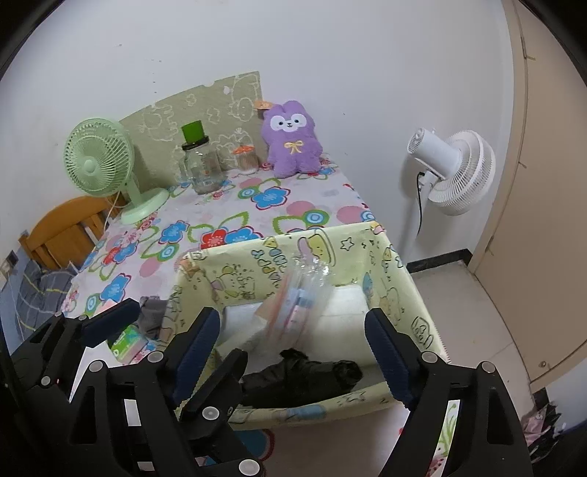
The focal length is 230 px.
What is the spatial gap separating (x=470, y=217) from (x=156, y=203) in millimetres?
1348

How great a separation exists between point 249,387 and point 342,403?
89mm

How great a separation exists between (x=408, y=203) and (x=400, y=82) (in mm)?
469

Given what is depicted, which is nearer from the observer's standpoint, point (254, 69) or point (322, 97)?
point (254, 69)

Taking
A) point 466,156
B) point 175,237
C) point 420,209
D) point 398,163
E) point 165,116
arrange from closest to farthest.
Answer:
1. point 175,237
2. point 466,156
3. point 165,116
4. point 420,209
5. point 398,163

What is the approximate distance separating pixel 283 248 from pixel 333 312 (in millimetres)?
79

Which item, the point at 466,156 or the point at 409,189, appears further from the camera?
the point at 409,189

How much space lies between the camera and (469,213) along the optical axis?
871 mm

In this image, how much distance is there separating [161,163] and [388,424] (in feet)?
2.626

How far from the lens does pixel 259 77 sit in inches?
18.69

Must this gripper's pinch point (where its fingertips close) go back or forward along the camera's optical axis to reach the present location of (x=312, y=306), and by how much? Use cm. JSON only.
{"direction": "forward", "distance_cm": 6.6}

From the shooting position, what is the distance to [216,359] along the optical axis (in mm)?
214

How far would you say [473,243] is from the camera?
0.984 metres

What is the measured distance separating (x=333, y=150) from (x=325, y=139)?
4.4cm

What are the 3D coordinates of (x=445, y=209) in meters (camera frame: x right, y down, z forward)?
(0.453, -0.123, 0.544)

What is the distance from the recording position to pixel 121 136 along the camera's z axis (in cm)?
34.8

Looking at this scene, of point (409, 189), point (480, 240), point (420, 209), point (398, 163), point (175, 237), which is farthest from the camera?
point (480, 240)

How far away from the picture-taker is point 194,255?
205 mm

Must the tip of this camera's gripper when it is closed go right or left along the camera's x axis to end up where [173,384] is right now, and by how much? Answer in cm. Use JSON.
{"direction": "left", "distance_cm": 4.2}

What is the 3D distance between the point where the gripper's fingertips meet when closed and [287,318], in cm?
7.1

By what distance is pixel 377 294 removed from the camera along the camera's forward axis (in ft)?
0.652

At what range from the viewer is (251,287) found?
0.773ft

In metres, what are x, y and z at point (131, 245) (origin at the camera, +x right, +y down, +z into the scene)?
(-0.372, -0.014, 0.428)

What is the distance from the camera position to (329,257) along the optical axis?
22.0cm

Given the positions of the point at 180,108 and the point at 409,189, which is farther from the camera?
the point at 409,189

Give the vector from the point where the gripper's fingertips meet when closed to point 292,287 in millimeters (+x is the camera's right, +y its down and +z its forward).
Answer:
(0, -5, 68)

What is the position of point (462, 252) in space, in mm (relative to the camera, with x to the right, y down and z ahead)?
(1032, 4, 1079)
